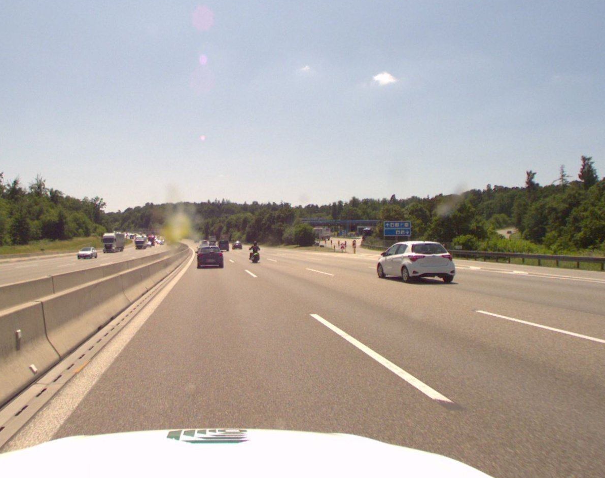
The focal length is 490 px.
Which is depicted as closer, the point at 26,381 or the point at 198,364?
the point at 26,381

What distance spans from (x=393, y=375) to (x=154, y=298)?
9157 mm

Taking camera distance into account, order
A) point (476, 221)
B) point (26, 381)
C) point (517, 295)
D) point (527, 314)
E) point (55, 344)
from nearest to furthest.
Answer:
point (26, 381) < point (55, 344) < point (527, 314) < point (517, 295) < point (476, 221)

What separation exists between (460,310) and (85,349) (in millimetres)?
7944

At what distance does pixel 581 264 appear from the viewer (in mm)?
31863

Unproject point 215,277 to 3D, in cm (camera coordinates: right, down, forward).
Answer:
(-407, 173, 2204)

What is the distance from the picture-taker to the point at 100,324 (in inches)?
332

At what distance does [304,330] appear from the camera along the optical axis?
8.69 metres

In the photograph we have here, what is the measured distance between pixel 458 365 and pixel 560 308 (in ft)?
20.5

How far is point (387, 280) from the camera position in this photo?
64.2 ft

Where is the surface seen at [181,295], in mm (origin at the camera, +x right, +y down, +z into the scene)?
(-3637, 1661, 14149)

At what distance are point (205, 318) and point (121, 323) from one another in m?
1.66

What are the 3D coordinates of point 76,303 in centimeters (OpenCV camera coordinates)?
(-376, 105, 756)

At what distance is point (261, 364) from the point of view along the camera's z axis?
20.2 ft

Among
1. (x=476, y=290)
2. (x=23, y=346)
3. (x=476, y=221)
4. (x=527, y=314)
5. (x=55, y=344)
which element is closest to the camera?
(x=23, y=346)

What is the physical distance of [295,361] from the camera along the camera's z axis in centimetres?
628

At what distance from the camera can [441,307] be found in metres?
11.9

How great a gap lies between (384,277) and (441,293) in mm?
6587

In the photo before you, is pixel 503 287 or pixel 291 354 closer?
pixel 291 354

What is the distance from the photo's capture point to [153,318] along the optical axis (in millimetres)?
9607

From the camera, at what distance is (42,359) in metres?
5.44

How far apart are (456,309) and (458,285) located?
6410mm

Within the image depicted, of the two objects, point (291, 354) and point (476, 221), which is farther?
point (476, 221)
